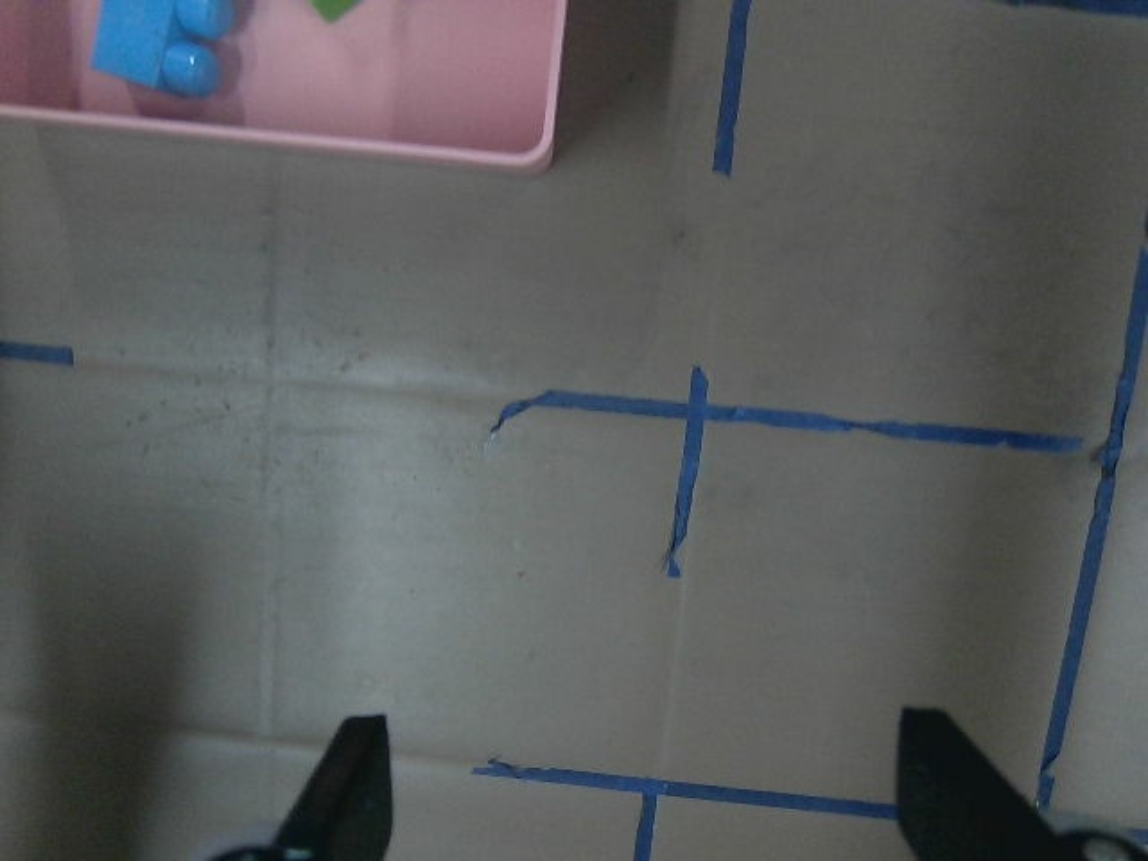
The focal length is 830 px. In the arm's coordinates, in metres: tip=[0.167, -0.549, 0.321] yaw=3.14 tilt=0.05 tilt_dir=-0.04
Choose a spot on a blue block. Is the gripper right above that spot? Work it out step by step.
Blue block: at (149, 40)
Spot straight below the gripper: (628, 466)
Offset right in the picture ~ -0.244 m
Offset up in the picture ~ 0.236 m
Picture right, in the arm's axes = (cos(yaw), sin(yaw)) = (cos(3.14), sin(3.14)) = (-1.000, 0.002)
Picture up, in the arm's axes = (-sin(yaw), cos(yaw)) = (-0.002, -1.000)
Move = offset right * picture right + offset up * picture up = -0.244 * (-1.000, 0.002) + 0.236 * (-0.002, -1.000) = (0.244, -0.236) m
New position = tip + move = (0.167, -0.549) + (0.244, -0.236) = (0.411, -0.785) m
Distance to move = sqrt(0.244**2 + (-0.236)**2) = 0.339 m
Lined up (within 0.02 m)? 0.339 >= 0.02, so no
